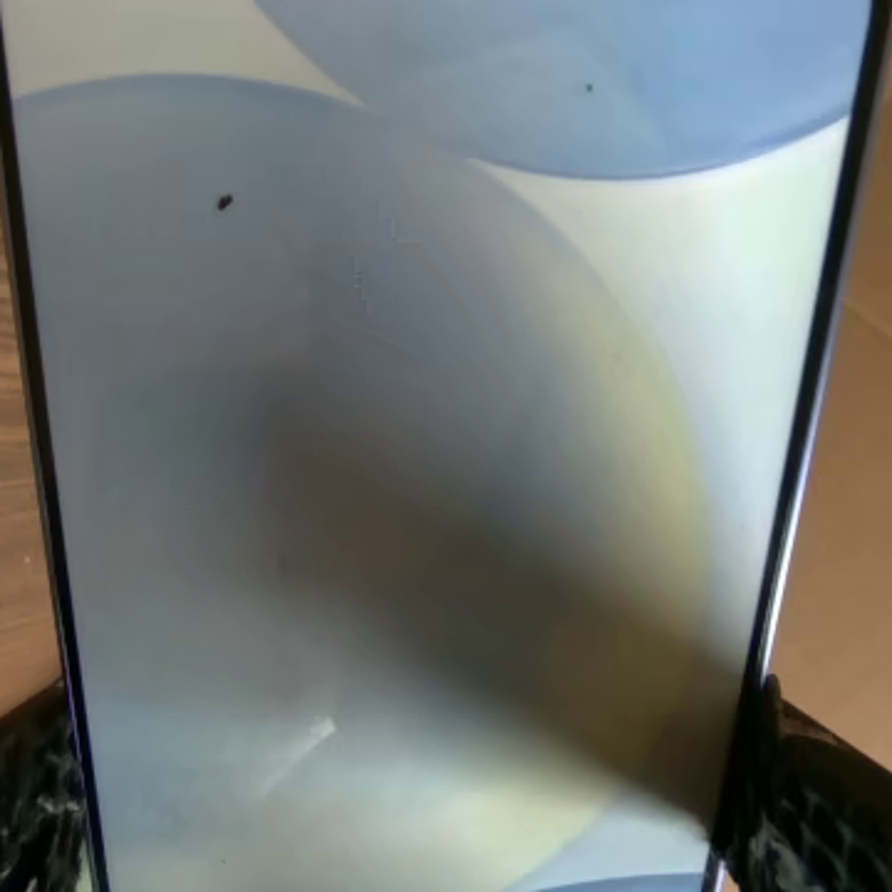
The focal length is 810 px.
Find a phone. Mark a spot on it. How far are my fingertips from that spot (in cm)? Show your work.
Where the fingertips would meet: pixel (418, 732), depth ≈ 9.5 cm
Phone: pixel (427, 239), depth ≈ 7.1 cm
Forward = object depth - fingertip depth = 7.1 - 9.5 = -2.4 cm
Right of the fingertips ≈ 0.1 cm
Down from the fingertips ≈ -5.2 cm
Distance = √(forward² + right² + down²) = √((-2.4)² + 0.1² + (-5.2)²) = 5.7 cm
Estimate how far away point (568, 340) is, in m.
0.074
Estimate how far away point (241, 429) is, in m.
0.077
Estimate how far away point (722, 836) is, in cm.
9.1
